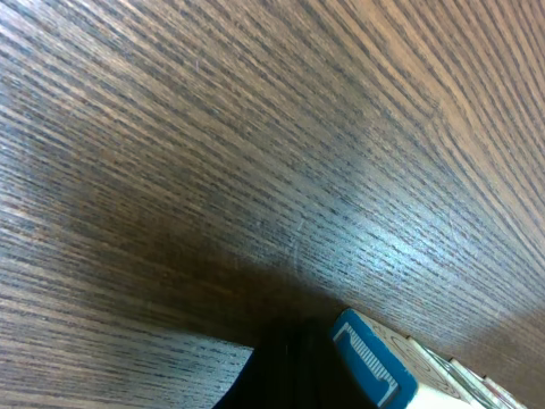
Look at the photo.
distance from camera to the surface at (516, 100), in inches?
3.9 inches
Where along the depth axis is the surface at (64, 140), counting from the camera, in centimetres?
6.5 centimetres
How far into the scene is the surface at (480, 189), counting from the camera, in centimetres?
10.7 centimetres
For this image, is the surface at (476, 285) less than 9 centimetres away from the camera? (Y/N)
N
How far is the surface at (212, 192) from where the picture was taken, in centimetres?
7.8 centimetres
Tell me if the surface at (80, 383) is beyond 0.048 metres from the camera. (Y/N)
Y
